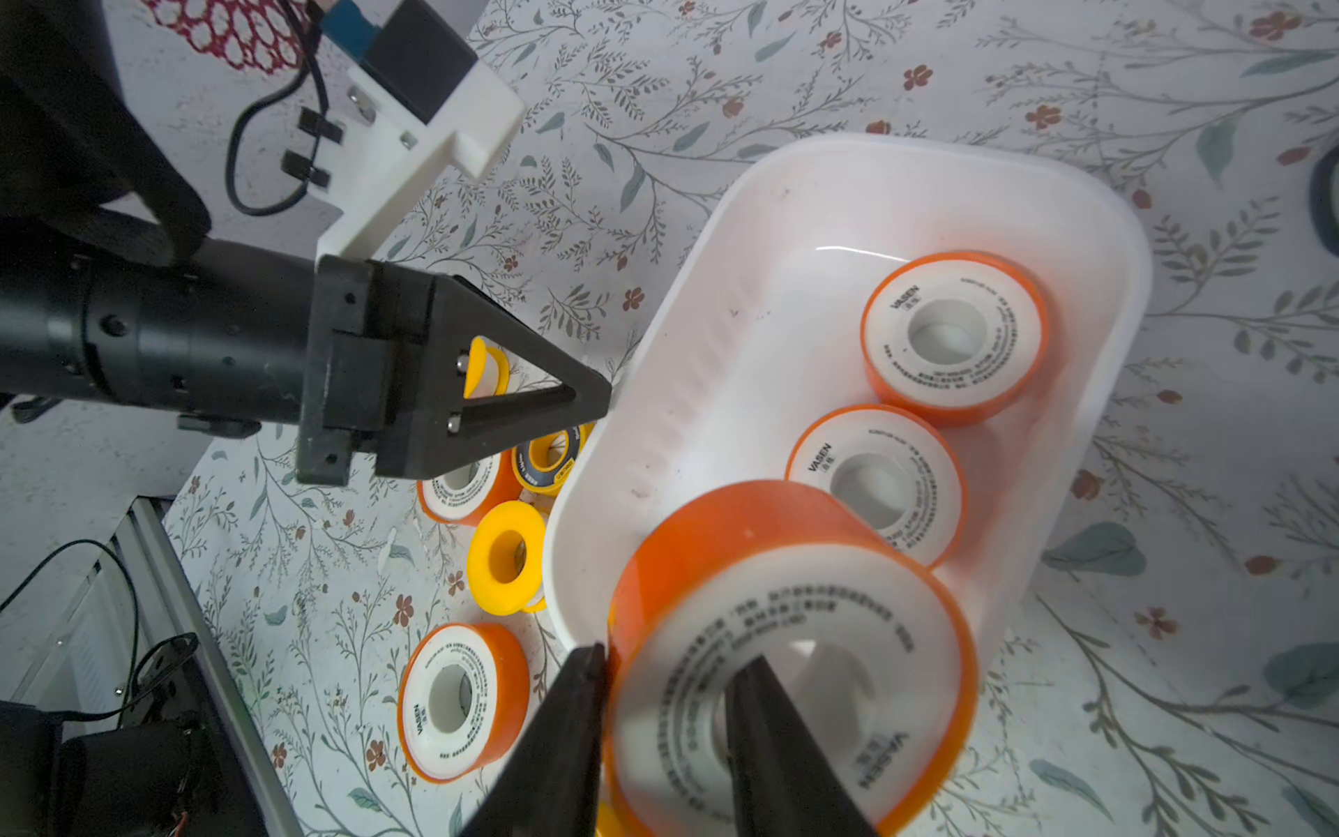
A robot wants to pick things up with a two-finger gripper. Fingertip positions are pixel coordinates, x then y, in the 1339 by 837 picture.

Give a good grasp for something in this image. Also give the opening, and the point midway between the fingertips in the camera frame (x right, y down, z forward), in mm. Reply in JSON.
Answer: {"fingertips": [[471, 605], [475, 794]], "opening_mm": 90, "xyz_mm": [-109, 153, 270]}

